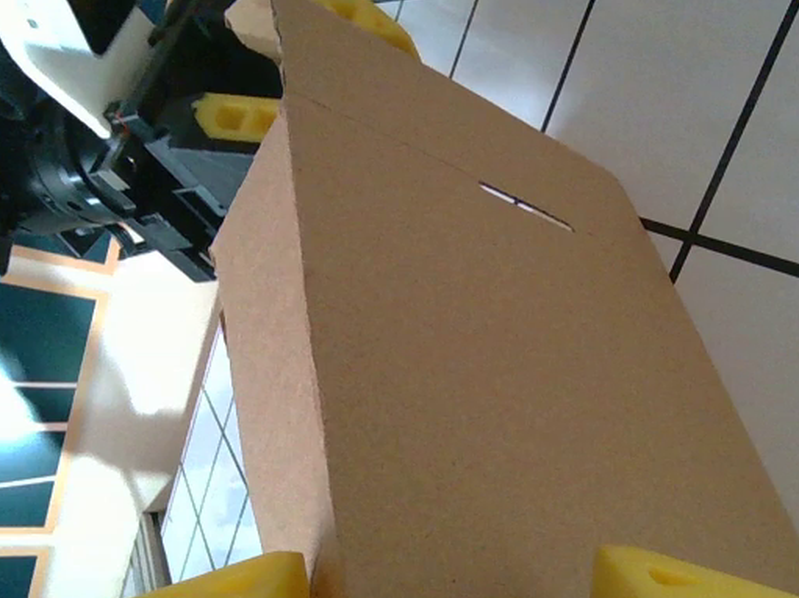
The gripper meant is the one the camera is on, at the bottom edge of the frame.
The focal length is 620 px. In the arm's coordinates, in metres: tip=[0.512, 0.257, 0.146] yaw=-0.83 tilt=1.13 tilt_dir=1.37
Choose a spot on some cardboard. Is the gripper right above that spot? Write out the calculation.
Cardboard: pixel (479, 394)
Spot straight below the gripper: (449, 580)
Offset right in the image ≈ -0.006 m, ignoring height (the point only appears right of the landing spot because of the viewpoint)
Offset up in the image ≈ 0.034 m
Image right, in the arm's axes = (cos(yaw), sin(yaw)) = (cos(-0.83), sin(-0.83)) = (0.675, -0.738)
Image up, in the arm's axes = (-sin(yaw), cos(yaw)) = (0.738, 0.675)
Move = offset right × image right + offset up × image up = -0.006 × (0.675, -0.738) + 0.034 × (0.738, 0.675) = (0.021, 0.027) m
Target = tip + move = (0.512, 0.257) + (0.021, 0.027) = (0.533, 0.284) m
Length of the move = √(0.021² + 0.027²) = 0.034 m
Lined up (within 0.02 m)? 0.034 ≥ 0.02, so no
